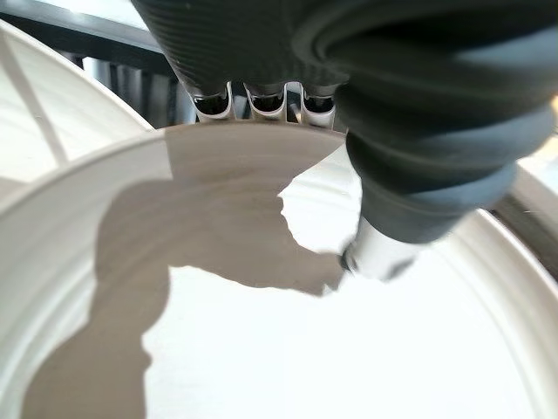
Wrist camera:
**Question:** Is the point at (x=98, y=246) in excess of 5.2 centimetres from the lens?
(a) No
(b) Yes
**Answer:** (b)

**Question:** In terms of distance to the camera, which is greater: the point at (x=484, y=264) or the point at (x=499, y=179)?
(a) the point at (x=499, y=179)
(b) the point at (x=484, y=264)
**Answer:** (b)

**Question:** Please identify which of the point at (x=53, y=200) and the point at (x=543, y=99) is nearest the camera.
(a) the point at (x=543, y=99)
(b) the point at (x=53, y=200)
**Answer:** (a)

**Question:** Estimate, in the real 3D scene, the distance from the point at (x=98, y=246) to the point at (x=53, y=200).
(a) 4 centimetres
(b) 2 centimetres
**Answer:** (b)

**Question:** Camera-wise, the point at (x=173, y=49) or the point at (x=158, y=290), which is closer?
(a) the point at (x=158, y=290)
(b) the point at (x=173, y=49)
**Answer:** (b)

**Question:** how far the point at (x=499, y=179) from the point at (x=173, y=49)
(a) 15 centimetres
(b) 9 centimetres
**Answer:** (b)

